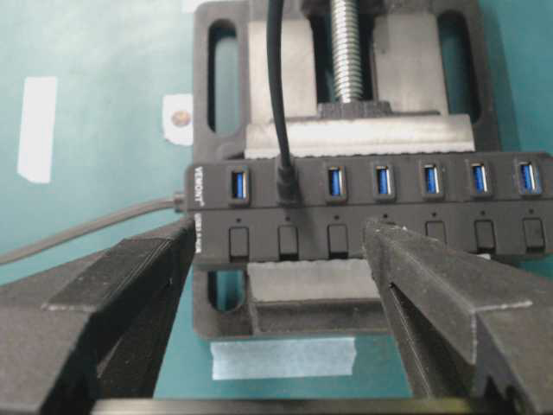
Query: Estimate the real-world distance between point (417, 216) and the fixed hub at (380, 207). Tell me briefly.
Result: About 0.6 in apart.
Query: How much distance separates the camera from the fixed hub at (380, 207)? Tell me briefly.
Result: The fixed hub at (380, 207) sits about 9.4 in away.
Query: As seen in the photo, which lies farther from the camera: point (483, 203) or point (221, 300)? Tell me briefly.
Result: It would be point (221, 300).
